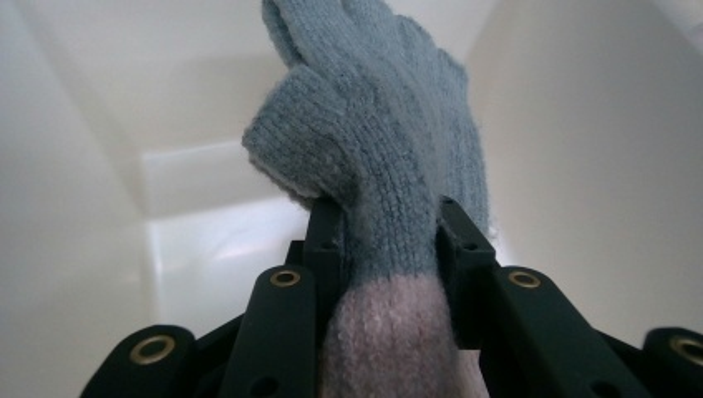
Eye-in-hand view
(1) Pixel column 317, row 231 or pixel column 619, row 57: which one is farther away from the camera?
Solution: Pixel column 619, row 57
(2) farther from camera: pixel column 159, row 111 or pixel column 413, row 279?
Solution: Pixel column 159, row 111
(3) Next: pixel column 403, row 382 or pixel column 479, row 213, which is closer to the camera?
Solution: Pixel column 403, row 382
